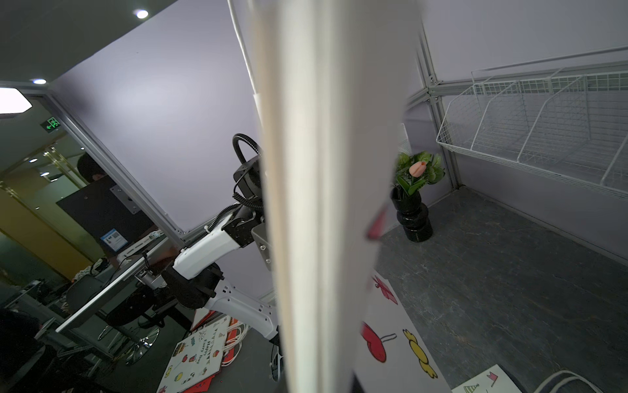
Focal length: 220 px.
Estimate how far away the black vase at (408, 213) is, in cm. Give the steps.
Real size ≈ 10.1 cm
Endpoints: (397, 217), (427, 208)
Apparent size = √((427 - 397)² + (217 - 208)²) = 31 px
Distance from the camera = focal length · real size / apparent size = 220 · 10.1 / 31 = 71.7 cm
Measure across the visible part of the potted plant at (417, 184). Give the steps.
Real size ≈ 29.1 cm
Endpoints: (407, 236), (424, 151)
Apparent size = √((424 - 407)² + (236 - 151)²) = 87 px
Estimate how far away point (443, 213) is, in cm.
81.1
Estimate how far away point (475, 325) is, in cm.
50.7
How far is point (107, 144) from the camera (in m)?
0.670
